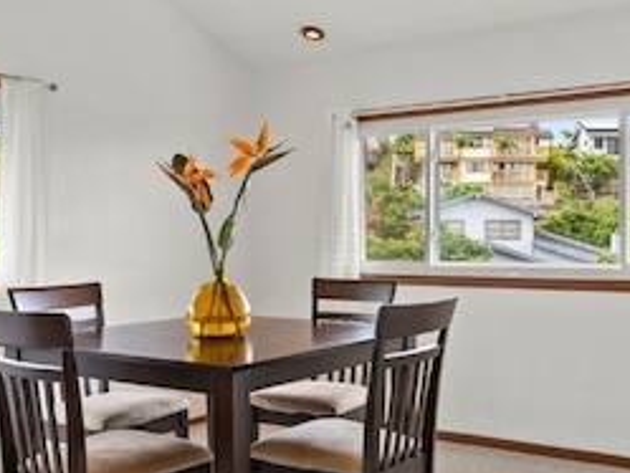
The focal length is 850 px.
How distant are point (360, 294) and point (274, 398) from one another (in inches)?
27.5

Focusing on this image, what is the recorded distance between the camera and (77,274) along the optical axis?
4.42m

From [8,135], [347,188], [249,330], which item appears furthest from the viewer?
[347,188]

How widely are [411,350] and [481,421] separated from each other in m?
2.50

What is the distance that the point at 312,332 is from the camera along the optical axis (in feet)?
8.52

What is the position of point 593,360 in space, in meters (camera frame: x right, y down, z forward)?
(1.39, 0.62, 4.13)

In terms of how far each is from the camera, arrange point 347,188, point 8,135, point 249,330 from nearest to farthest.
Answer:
point 249,330
point 8,135
point 347,188

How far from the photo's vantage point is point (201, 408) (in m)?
4.96

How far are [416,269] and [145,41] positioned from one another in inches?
77.6

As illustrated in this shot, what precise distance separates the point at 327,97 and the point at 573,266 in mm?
1816

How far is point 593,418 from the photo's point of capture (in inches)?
163

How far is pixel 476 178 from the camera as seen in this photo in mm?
4704

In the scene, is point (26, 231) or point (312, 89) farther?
point (312, 89)

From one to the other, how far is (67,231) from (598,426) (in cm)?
284

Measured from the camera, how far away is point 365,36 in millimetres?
4845

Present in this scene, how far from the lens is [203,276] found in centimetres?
517

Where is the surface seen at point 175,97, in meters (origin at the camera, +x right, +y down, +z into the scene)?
(-0.79, -0.80, 4.97)

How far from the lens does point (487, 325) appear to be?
14.8 ft

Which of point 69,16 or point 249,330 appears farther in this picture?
point 69,16

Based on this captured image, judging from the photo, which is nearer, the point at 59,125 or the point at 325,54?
the point at 59,125

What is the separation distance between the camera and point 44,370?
1.96 meters

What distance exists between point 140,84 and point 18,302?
2139 millimetres

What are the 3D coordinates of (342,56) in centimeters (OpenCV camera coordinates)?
(18, -108, 510)
